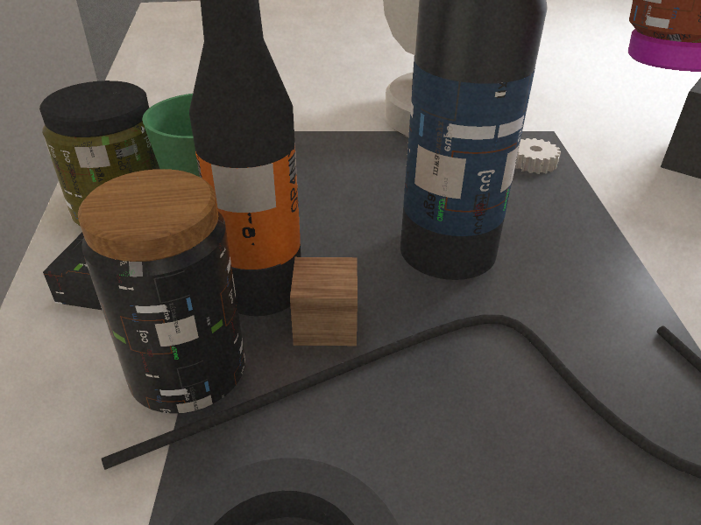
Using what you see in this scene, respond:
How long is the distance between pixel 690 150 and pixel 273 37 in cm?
60.6

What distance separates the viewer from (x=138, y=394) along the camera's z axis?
1.081 feet

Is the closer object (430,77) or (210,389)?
(210,389)

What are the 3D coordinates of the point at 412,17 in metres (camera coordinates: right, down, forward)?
(0.060, -0.236, 0.565)

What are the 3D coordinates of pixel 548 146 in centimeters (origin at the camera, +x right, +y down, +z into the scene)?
(19.5, -11.5, 57.8)

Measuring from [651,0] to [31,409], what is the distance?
0.417m

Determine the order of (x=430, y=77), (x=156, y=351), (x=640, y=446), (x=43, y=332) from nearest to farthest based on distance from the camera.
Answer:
(x=156, y=351)
(x=640, y=446)
(x=430, y=77)
(x=43, y=332)

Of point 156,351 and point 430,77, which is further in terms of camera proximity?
point 430,77

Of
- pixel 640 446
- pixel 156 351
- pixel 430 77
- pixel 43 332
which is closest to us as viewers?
pixel 156 351

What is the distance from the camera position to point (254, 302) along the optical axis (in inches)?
15.57

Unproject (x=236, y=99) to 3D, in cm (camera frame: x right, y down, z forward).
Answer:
(-6.1, -8.8, 31.4)

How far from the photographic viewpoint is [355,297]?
0.357 metres

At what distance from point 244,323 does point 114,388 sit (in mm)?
90

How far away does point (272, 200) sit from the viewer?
0.352 metres

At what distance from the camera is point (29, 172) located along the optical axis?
2240 mm

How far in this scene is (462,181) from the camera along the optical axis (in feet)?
1.264

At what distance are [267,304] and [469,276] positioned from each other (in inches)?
5.95

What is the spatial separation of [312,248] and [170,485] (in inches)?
8.49

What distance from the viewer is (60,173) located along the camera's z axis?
452 millimetres

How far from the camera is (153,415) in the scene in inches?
13.30

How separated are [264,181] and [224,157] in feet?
0.088

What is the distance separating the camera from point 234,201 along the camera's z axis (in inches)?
13.66

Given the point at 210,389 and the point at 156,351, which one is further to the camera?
the point at 210,389
